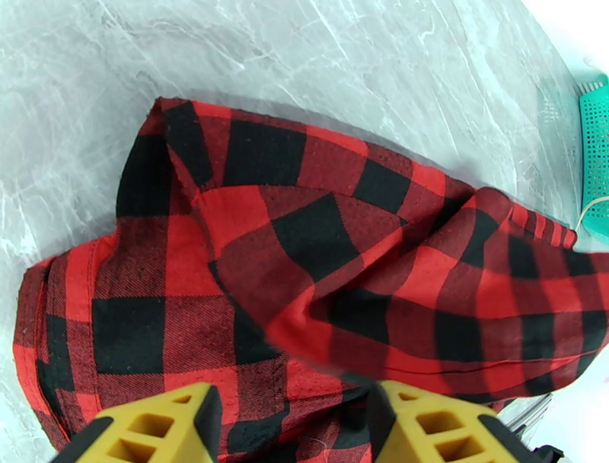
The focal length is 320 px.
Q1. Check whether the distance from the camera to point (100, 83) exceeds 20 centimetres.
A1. nope

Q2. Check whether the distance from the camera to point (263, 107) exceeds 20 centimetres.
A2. nope

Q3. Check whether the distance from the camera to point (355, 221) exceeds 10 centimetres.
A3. yep

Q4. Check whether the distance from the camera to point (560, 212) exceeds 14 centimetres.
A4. yep

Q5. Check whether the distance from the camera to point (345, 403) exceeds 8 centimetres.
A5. yep

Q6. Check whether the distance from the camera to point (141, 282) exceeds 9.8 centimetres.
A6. yep

